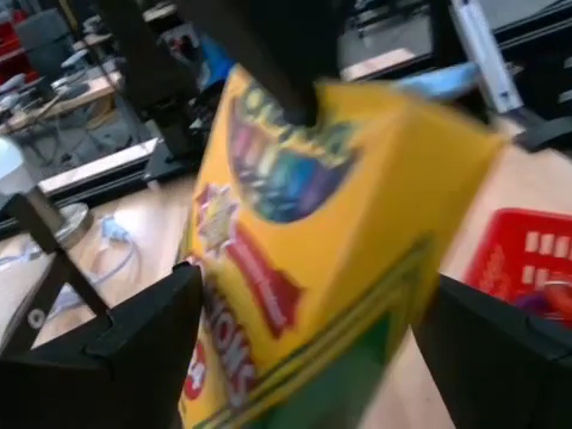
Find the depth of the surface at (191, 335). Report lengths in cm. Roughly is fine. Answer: around 9 centimetres
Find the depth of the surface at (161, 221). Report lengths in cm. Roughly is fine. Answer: around 46 centimetres
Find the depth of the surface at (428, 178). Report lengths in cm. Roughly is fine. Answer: around 7 centimetres
